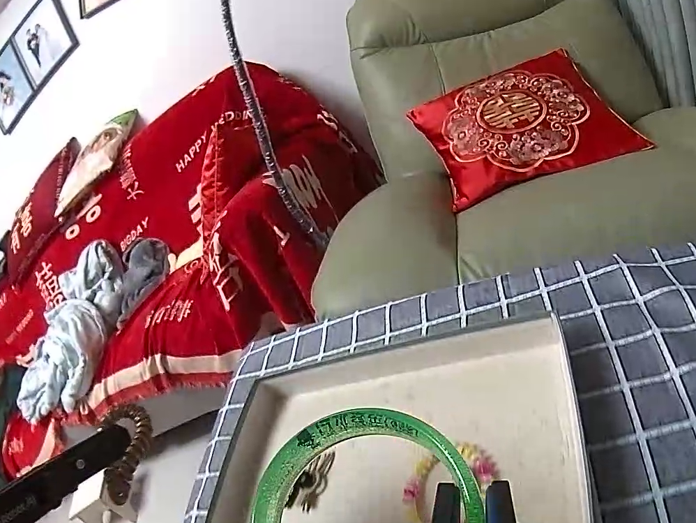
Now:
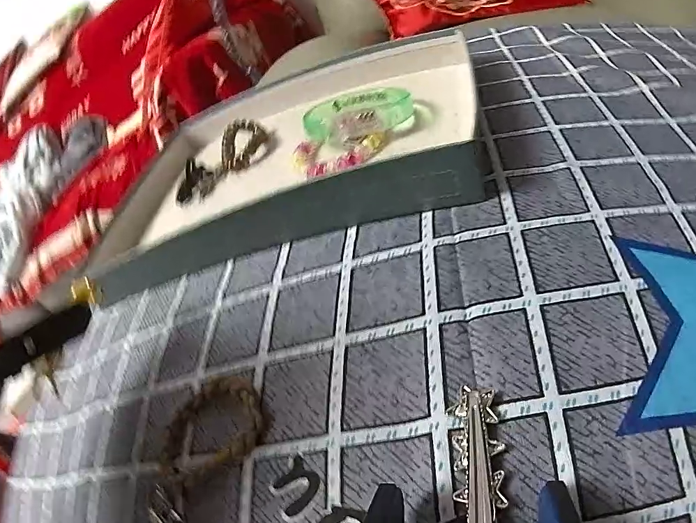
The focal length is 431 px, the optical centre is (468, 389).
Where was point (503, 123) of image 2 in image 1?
[608, 482]
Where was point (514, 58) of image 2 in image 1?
[610, 335]
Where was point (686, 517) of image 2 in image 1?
out of view
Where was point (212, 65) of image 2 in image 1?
[272, 225]
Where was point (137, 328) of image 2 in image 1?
out of view
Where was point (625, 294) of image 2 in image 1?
out of view
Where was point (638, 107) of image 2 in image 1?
out of view
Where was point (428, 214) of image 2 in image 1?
out of view
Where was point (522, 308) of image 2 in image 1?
out of view
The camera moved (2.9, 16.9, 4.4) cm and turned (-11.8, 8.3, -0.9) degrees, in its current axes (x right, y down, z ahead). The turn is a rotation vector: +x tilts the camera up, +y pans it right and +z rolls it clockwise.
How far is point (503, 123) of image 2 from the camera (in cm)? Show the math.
Same point in image 1: (608, 482)
Lens distortion: too large to triangulate
Depth by eye ~ 22.7 cm
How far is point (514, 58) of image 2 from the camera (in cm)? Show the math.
Same point in image 1: (610, 335)
Lens distortion: too large to triangulate
Depth by eye ~ 28.3 cm
